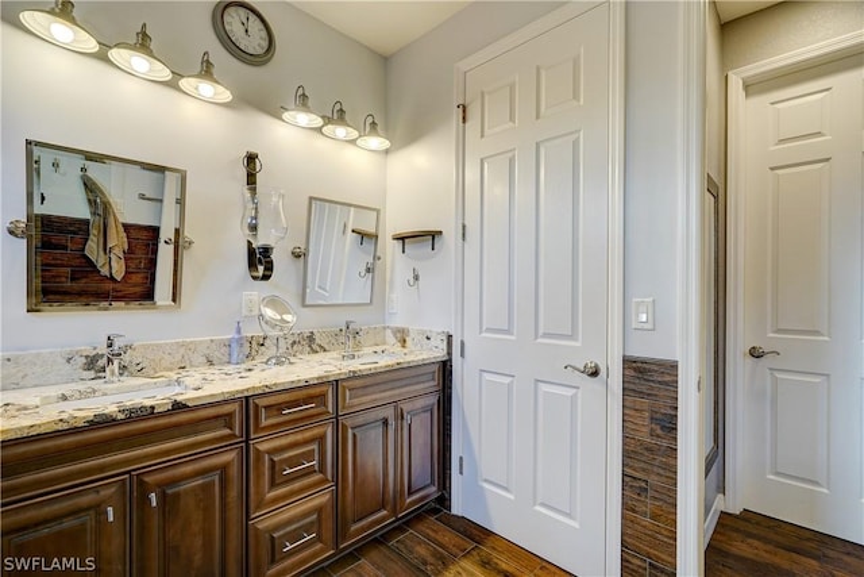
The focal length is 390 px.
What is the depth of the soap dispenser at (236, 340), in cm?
188.7
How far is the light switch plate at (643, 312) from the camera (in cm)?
156.0
